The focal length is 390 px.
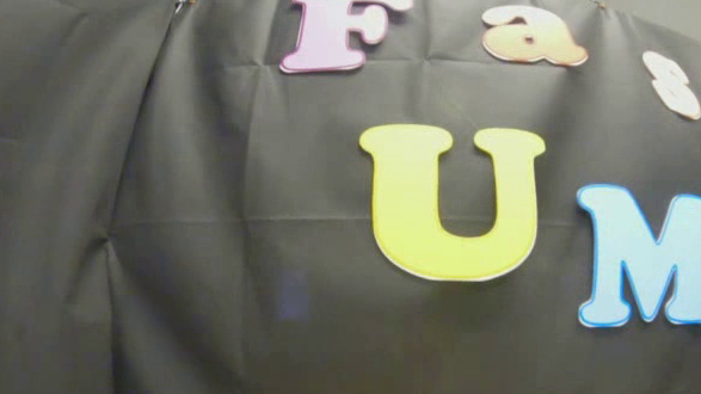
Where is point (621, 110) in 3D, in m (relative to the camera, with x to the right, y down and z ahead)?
(0.600, -0.272, 0.699)

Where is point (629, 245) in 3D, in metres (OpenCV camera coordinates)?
(0.553, 0.072, 0.609)

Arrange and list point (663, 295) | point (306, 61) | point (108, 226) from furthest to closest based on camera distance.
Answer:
1. point (306, 61)
2. point (108, 226)
3. point (663, 295)

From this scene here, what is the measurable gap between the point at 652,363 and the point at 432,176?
62.9 cm

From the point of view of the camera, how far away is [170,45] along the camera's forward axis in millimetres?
871

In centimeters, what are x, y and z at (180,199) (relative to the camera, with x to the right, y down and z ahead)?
(-33.3, -0.8, 70.5)

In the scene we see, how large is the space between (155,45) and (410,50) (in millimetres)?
652

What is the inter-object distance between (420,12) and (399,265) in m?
0.709

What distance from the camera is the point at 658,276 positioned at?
576 mm

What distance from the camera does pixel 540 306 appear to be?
1.967 ft

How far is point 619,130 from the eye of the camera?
685 millimetres

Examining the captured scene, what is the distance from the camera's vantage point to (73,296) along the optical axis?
0.574 metres

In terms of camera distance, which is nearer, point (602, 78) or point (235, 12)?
point (602, 78)

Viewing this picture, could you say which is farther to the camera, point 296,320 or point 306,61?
point 306,61

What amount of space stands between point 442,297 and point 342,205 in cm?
25.6

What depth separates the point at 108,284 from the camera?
2.156ft

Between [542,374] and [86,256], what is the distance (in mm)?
927

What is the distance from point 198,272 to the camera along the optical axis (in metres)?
0.664

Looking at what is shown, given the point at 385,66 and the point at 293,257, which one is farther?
the point at 385,66

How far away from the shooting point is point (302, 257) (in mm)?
662

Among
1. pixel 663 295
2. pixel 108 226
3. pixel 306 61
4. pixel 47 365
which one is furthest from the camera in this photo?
pixel 306 61

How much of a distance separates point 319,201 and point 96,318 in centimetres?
52.1

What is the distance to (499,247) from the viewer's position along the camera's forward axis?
620 millimetres
